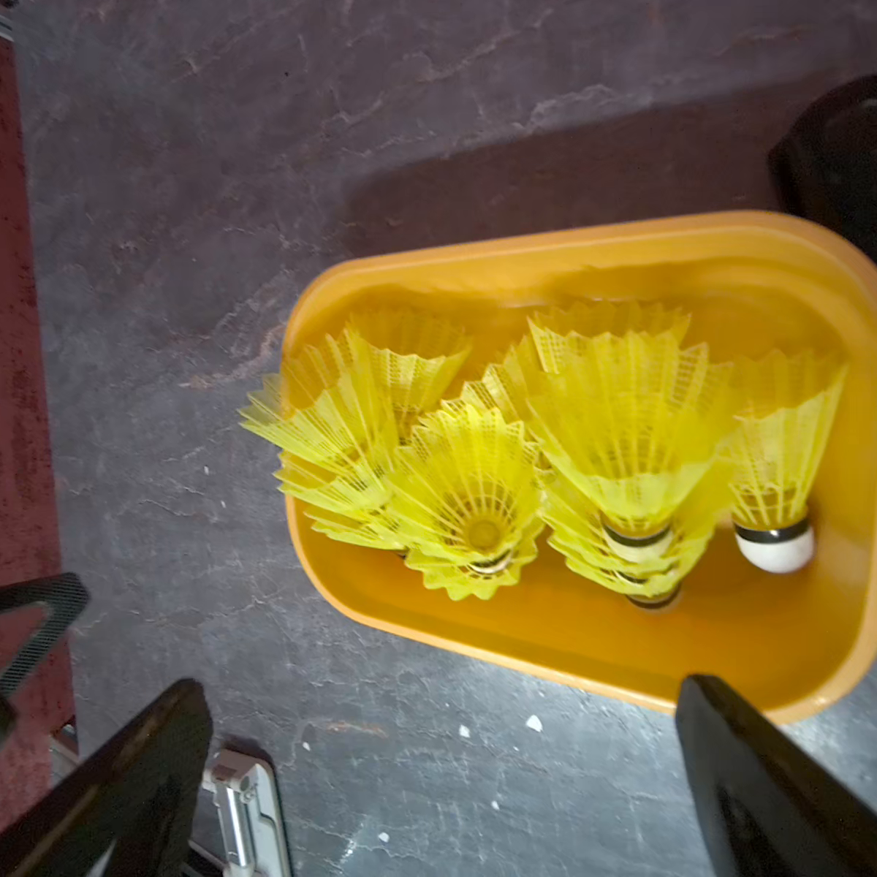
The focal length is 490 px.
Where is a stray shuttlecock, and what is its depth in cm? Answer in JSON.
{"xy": [467, 488], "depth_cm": 21.9}
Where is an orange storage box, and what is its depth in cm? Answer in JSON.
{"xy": [774, 284], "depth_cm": 17.7}
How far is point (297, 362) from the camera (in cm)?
24.9
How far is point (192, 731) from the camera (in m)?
0.09
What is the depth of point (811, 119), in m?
0.16
